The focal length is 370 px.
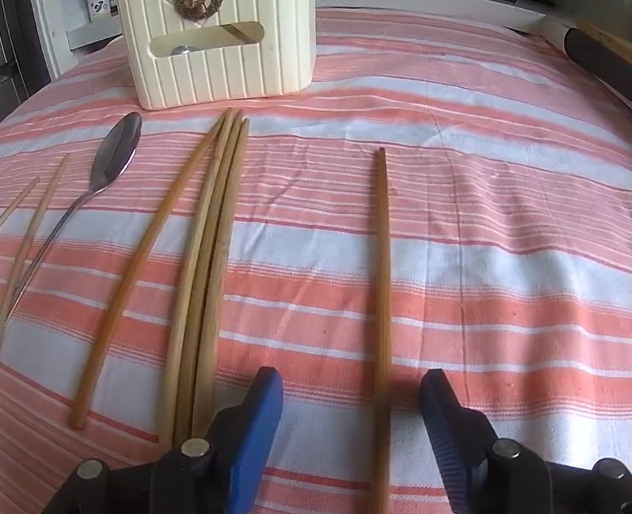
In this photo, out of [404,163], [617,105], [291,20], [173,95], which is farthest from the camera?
[617,105]

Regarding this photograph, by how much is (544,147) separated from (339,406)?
0.745 feet

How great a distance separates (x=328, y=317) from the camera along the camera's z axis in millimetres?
139

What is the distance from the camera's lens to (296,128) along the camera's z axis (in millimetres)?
238

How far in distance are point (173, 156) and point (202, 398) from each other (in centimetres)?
16.8

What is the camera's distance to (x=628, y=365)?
0.358 ft

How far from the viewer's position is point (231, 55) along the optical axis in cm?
25.2

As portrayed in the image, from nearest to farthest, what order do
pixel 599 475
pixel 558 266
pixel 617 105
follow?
pixel 599 475 < pixel 558 266 < pixel 617 105

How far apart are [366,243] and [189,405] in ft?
0.33

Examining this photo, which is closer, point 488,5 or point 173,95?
point 173,95

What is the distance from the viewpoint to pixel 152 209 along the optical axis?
0.625 ft

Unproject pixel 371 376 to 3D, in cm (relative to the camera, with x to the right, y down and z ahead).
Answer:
(1.9, 4.1, 12.2)

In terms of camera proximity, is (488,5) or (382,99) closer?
(382,99)

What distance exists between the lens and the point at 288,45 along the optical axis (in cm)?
24.9

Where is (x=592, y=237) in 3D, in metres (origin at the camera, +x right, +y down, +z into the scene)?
(0.148, -0.013, 0.158)

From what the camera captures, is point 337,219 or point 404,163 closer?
point 337,219

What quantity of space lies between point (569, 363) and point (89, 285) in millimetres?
213

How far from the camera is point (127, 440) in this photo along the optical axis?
4.19 inches

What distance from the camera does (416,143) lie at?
0.22m

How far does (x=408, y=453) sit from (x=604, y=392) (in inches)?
3.28

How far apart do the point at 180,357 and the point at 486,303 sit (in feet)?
0.40

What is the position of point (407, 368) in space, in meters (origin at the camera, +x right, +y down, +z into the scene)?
(0.032, 0.039, 0.123)

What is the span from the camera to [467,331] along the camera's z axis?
130 millimetres
